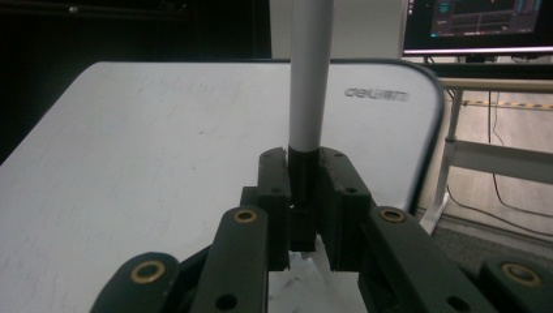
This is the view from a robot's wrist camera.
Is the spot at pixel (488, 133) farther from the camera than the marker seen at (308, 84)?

Yes

